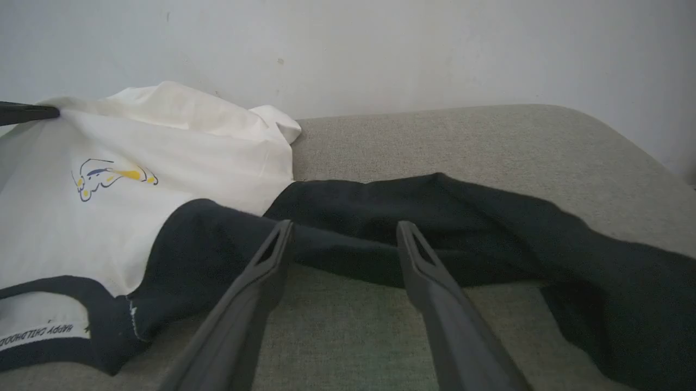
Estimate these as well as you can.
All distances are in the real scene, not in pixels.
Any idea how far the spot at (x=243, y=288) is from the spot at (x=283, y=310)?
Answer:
~92 mm
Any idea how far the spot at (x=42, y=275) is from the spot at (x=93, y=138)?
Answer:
~127 mm
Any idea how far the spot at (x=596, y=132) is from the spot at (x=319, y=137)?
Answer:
~327 mm
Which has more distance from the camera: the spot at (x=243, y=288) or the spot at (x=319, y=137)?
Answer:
the spot at (x=319, y=137)
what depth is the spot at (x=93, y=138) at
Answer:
~244 mm
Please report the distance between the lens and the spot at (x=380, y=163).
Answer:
~262 mm
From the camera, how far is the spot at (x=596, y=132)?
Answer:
~307 mm
